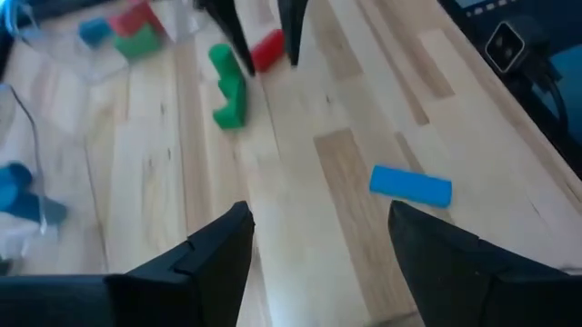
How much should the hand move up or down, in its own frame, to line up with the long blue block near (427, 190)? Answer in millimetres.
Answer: 63 down
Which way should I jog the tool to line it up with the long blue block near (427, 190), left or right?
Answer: right
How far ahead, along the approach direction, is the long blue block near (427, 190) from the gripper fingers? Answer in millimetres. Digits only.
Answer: 163
